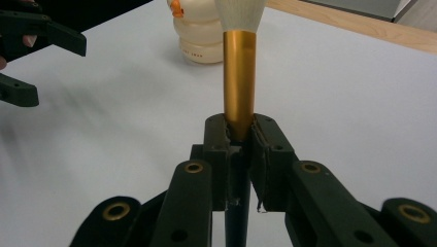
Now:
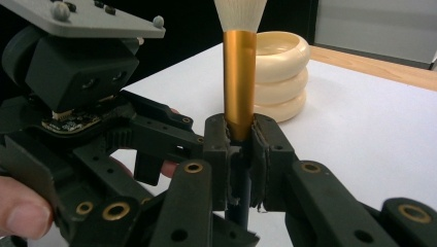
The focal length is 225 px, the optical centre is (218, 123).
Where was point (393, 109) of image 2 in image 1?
[320, 48]
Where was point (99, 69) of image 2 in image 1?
moved
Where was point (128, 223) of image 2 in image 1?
on the gripper
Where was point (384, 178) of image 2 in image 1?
[298, 103]
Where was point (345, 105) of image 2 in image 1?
[281, 46]
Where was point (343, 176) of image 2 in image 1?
[266, 104]
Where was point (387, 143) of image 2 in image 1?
[307, 76]
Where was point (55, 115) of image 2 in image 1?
out of view
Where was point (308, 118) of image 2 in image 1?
hidden
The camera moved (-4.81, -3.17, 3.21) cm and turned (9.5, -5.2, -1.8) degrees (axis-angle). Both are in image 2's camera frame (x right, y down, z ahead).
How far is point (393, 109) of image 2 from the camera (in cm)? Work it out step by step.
Same point in image 1: (320, 48)
Lens distortion: small
With the camera's turn undone = (320, 48) rotated by (-9.5, 5.2, 1.8) degrees = (343, 89)
Parallax in x = 343 − 393 = -50 px
Pixels from centre = 343 − 218 = 125 px
Depth = (focal length × move right − pixels from centre × move ahead) / parallax = (225 × (-4.81) − 125 × 3.21) / (-50) = (-1082.25 − 401.25) / (-50) = -1483.5 / (-50) = 29.7 cm
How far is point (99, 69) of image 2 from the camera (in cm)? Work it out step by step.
Same point in image 1: it moved, so can't triangulate
Estimated depth ≈ 11.6 cm
